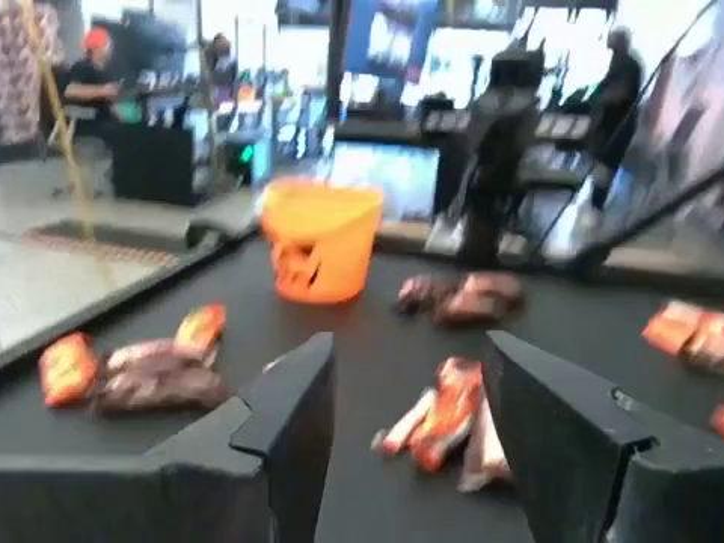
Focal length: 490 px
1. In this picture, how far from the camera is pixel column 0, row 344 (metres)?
2.050 m
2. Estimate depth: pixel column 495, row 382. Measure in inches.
3.8 in
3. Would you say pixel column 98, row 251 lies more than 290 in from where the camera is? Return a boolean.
false
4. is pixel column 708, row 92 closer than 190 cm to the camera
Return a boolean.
false
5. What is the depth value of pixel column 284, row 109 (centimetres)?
512.4 cm
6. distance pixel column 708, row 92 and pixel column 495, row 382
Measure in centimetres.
427.5 cm
